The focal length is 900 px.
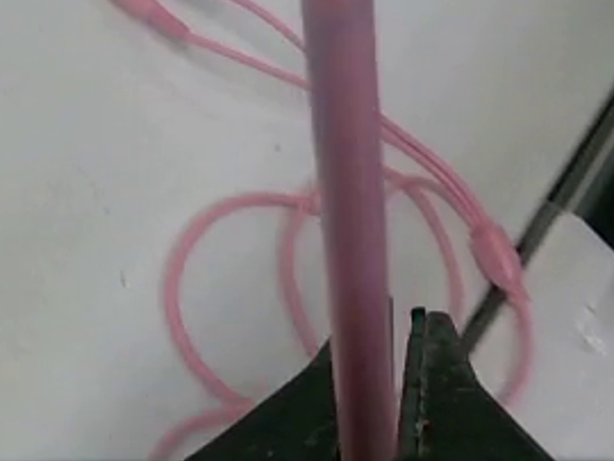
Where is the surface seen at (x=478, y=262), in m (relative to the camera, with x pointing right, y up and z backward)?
(0.071, -0.013, -0.363)

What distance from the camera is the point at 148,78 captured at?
0.33 metres

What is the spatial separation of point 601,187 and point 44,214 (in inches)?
9.25

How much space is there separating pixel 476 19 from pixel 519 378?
166 millimetres

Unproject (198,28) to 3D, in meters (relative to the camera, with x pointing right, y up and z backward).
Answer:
(-0.040, 0.076, -0.345)

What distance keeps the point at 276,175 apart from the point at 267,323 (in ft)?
0.18

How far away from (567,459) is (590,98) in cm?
17.5

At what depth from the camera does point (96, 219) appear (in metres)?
0.31

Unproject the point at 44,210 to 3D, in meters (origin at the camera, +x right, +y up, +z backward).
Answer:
(-0.083, 0.007, -0.302)

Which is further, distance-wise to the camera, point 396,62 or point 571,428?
point 396,62

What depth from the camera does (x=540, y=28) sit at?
1.372 feet

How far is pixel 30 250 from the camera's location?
0.30 metres

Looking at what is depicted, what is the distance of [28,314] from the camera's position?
0.952 ft

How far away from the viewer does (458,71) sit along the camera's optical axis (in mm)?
390

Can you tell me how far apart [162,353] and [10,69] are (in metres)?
0.11

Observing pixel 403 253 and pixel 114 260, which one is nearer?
pixel 114 260

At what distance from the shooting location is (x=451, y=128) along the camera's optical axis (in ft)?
1.24

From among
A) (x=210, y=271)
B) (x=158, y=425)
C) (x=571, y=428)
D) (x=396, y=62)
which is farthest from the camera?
(x=396, y=62)

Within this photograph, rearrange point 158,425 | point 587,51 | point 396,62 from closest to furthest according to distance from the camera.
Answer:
1. point 158,425
2. point 396,62
3. point 587,51

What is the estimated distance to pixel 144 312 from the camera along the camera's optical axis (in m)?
0.30

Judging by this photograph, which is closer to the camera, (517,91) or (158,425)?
(158,425)

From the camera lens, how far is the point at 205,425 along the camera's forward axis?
300 mm

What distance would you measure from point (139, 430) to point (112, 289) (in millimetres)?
46
